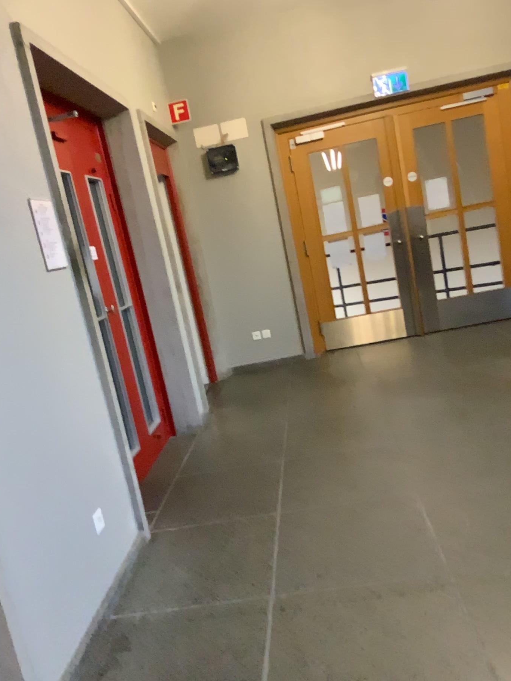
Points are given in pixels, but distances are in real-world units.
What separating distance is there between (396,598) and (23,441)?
143cm

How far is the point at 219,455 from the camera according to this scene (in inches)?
157

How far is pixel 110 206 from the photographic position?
405 cm

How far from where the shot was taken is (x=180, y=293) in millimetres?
4584

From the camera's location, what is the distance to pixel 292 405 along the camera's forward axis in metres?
4.81

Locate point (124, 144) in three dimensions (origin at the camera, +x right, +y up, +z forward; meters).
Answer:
(-0.92, 1.37, 4.13)

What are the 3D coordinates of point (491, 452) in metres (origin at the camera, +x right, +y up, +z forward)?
(1.27, -0.60, 3.19)

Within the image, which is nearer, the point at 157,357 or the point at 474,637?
the point at 474,637

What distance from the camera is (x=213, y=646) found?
211cm

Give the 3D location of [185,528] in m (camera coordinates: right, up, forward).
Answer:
(-0.36, -0.96, 3.04)

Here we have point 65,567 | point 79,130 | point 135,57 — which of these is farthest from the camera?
point 135,57

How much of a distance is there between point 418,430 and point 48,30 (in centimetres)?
305

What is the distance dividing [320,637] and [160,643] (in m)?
0.59

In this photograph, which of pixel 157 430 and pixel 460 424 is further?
pixel 157 430

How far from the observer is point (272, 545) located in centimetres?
271

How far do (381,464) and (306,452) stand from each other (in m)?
0.57

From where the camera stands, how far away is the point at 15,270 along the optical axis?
2.19m

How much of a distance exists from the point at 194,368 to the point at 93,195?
154cm

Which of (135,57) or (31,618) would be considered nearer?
(31,618)

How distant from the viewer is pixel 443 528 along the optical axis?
255 centimetres

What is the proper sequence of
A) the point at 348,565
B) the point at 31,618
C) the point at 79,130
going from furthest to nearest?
the point at 79,130 > the point at 348,565 > the point at 31,618

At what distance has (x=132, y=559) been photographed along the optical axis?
9.10 feet

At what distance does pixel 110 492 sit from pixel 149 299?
76.0 inches
